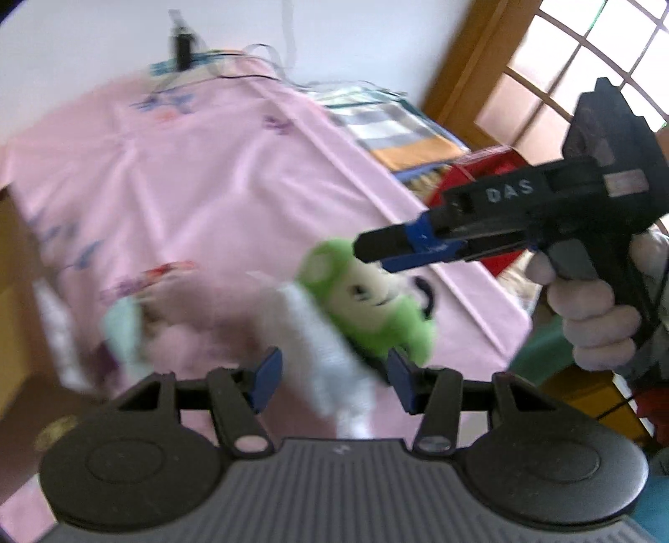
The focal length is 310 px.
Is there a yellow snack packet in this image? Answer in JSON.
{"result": false}
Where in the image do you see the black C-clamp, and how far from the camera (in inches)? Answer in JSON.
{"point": null, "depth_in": null}
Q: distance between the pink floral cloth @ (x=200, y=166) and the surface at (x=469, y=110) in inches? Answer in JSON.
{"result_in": 52.8}
